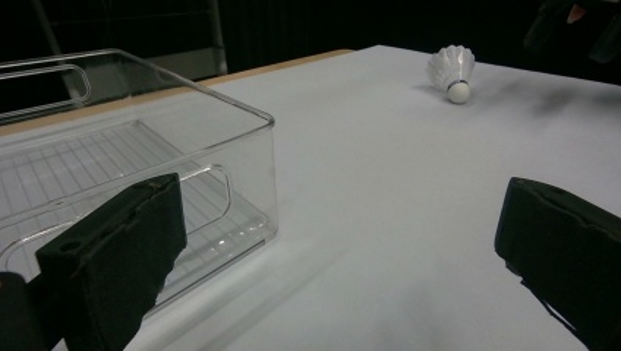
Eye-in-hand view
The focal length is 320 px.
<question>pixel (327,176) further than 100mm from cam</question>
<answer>Yep</answer>
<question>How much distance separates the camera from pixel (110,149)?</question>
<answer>Approximately 29.8cm</answer>
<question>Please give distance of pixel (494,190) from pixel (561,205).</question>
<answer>Approximately 20.0cm</answer>
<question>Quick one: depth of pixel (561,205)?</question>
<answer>Approximately 6.9cm</answer>
